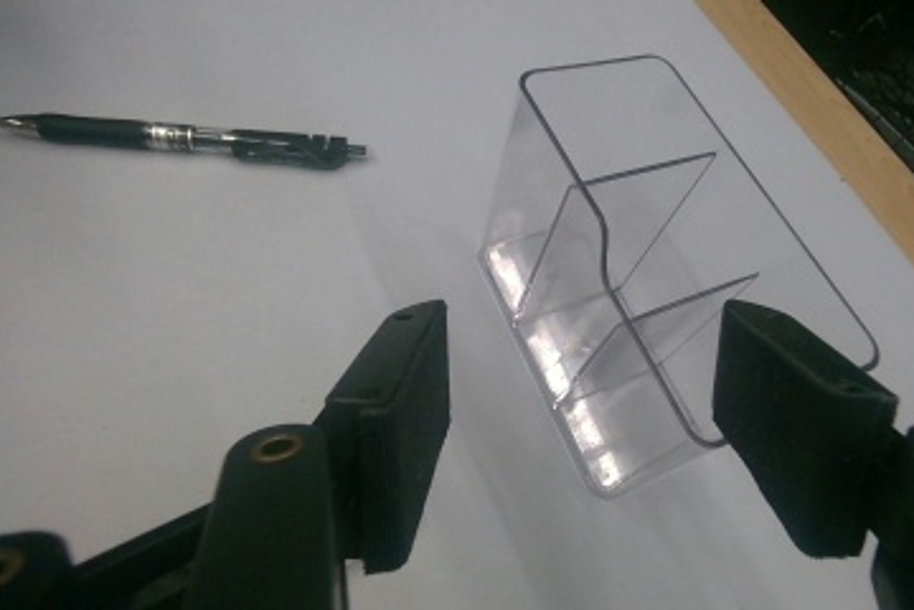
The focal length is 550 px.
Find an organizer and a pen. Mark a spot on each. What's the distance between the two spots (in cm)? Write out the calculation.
Organizer: at (638, 235), depth ≈ 21.5 cm
Pen: at (265, 146), depth ≈ 25.5 cm
Gap in the image plane ≈ 17.1 cm
Depth gap = 25.5 − 21.5 = 4.0 cm
Total distance = √(gap in the image plane² + depth gap²) = √(17.1² + 4.0²) = 17.6 cm
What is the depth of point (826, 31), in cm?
143.3
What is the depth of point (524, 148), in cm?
19.2
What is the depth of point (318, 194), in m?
0.259
